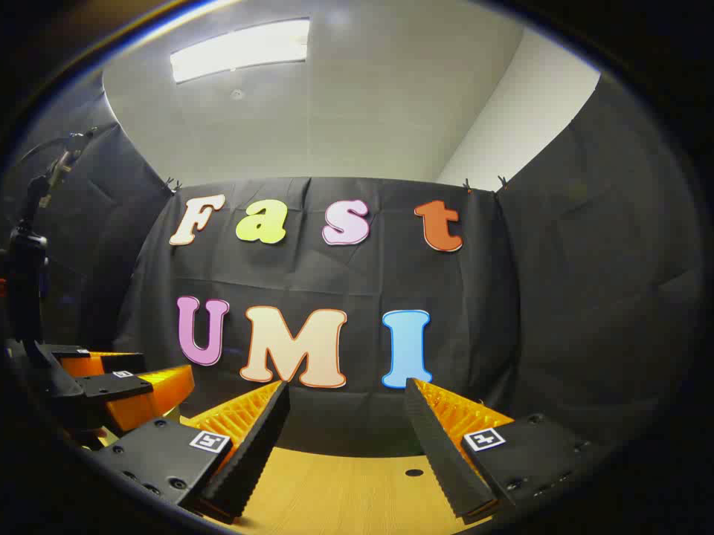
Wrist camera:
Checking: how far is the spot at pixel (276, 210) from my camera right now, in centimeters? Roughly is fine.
Maybe 102 cm.
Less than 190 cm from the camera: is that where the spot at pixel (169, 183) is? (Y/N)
Y.
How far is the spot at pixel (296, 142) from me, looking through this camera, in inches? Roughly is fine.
Roughly 86 in.
